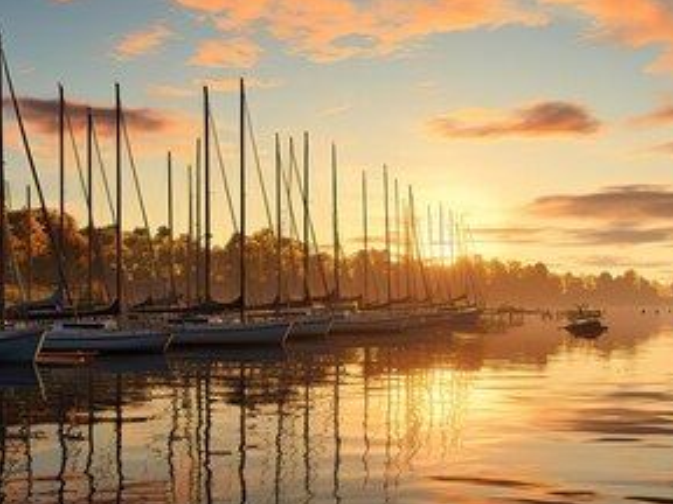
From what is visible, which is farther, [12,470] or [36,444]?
[36,444]

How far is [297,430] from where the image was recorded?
2582 centimetres

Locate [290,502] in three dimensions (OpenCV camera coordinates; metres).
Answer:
(-0.69, 3.83, 16.26)

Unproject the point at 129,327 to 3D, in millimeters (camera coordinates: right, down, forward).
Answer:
(-12620, 4651, 65741)

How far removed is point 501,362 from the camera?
58687 mm

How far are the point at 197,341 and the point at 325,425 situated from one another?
145 ft

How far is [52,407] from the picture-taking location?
32.1 m

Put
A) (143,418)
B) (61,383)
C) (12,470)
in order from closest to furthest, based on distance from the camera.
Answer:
(12,470) → (143,418) → (61,383)

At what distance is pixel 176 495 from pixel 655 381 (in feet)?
106

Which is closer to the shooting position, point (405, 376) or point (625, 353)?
point (405, 376)

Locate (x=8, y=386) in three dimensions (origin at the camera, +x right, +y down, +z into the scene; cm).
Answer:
(-1222, 501, 4008)

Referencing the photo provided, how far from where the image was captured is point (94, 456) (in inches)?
845

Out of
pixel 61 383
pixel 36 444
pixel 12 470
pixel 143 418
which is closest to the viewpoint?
pixel 12 470

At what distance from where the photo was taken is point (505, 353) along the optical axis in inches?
2742

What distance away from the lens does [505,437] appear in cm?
2504

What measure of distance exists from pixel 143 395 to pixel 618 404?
1556cm

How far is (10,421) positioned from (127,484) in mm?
11517

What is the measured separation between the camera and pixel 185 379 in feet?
144

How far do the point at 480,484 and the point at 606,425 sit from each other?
1022 cm

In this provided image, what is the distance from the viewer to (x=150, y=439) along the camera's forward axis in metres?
24.0

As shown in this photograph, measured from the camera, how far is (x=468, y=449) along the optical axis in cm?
2285

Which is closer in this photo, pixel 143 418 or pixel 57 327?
pixel 143 418

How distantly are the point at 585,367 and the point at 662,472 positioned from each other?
35999 mm
